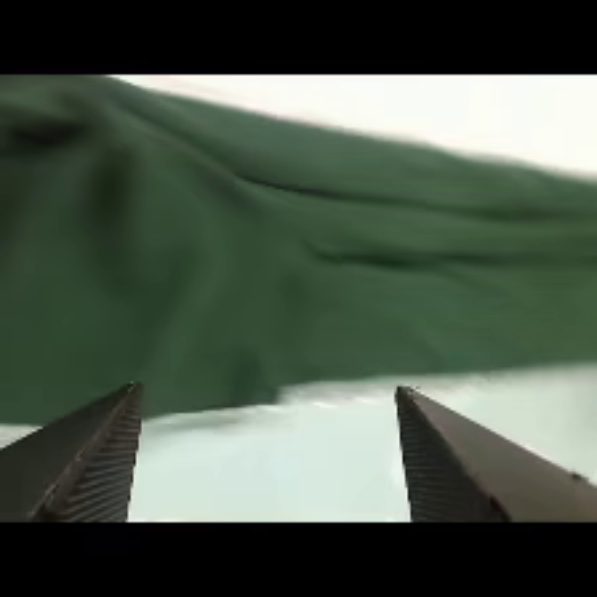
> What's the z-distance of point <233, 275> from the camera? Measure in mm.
It's about 367 millimetres away.
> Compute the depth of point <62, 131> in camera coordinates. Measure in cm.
Roughly 31.6 centimetres from the viewpoint.
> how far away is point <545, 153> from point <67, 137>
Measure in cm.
The distance is about 38.4 centimetres.
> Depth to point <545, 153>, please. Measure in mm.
522 millimetres.
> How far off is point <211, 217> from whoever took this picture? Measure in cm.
That's 36.0 centimetres.
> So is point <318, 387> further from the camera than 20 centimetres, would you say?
Yep.
